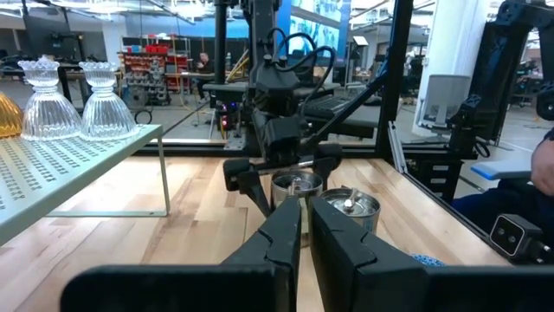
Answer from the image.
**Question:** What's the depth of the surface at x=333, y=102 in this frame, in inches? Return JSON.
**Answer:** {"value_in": 40}

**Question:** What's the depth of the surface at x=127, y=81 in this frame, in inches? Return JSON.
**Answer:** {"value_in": 130}

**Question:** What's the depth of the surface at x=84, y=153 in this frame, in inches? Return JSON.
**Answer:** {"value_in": 11}

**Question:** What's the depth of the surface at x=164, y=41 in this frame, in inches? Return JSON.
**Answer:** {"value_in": 131}

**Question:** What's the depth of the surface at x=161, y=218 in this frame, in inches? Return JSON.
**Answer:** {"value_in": 17}

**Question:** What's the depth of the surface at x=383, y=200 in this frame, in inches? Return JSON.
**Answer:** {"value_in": 20}

